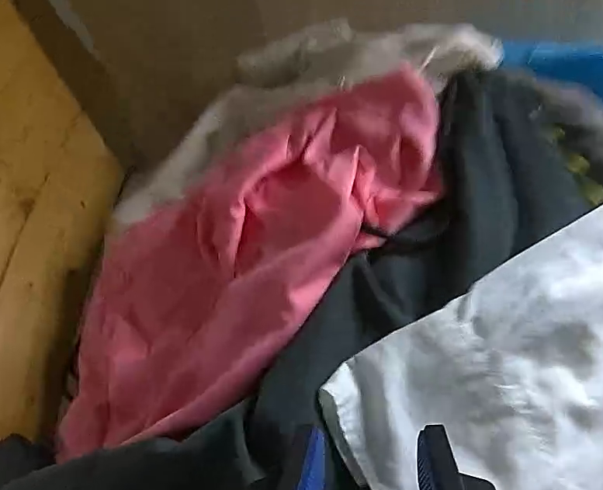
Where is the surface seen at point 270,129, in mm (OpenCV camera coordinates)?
(-21, -74, 302)

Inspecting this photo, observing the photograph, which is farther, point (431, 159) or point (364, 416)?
point (431, 159)

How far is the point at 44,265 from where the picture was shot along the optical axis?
398mm

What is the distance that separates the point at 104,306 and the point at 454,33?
308mm

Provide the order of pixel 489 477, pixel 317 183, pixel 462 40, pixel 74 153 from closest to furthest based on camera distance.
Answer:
pixel 489 477 < pixel 317 183 < pixel 462 40 < pixel 74 153

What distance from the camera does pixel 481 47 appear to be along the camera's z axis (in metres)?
0.297

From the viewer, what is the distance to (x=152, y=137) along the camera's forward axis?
493 millimetres

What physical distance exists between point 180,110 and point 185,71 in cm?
4.4

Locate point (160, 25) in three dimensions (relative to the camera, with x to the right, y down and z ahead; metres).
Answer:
(-0.138, -0.210, 0.409)

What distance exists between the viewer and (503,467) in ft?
0.462

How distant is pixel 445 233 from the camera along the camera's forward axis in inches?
7.82

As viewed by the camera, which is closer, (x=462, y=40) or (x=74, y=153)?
(x=462, y=40)

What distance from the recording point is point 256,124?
0.375m

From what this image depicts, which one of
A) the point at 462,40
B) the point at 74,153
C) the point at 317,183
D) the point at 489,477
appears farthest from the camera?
the point at 74,153

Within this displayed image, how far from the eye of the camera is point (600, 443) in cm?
14.1

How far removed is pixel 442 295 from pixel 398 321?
2.2 cm

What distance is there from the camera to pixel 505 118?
227mm

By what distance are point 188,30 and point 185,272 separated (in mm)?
264

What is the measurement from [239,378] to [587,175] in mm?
188

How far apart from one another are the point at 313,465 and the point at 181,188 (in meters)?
0.297

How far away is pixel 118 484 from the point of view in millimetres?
159

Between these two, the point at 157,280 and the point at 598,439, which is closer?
the point at 598,439

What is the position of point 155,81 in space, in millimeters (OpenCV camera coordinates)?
(-149, -166, 450)
